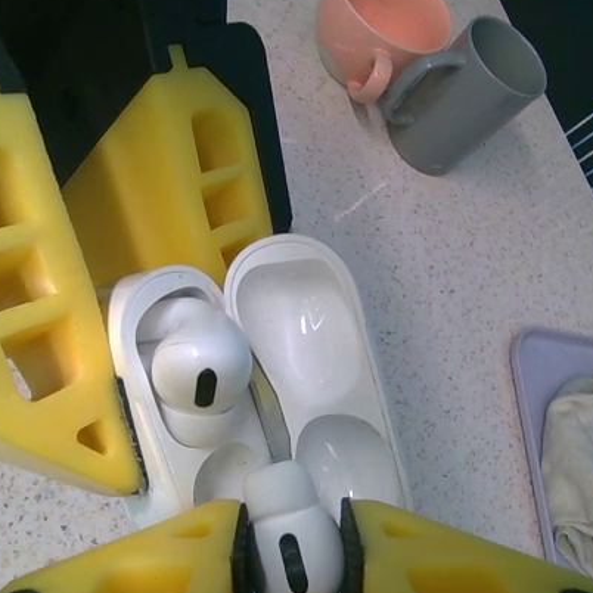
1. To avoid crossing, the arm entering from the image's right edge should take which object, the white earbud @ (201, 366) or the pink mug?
The pink mug.
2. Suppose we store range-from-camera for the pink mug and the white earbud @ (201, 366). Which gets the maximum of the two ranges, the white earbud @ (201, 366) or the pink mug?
The pink mug.
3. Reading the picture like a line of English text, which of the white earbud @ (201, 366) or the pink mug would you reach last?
The pink mug.
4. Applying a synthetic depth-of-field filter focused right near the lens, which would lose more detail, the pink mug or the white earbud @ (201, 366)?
The pink mug.
